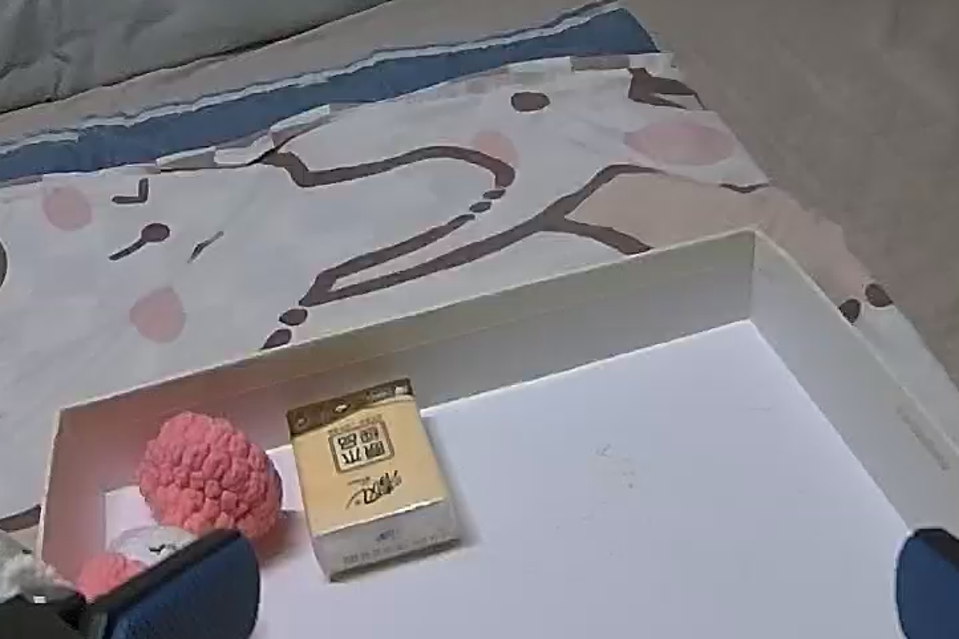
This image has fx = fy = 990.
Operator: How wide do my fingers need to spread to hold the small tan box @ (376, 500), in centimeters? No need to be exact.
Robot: 5 centimeters
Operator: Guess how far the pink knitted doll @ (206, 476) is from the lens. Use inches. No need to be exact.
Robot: 13 inches
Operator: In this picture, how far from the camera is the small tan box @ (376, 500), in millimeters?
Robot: 347 millimeters
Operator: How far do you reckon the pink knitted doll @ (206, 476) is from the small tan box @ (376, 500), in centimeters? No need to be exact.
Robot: 6 centimeters
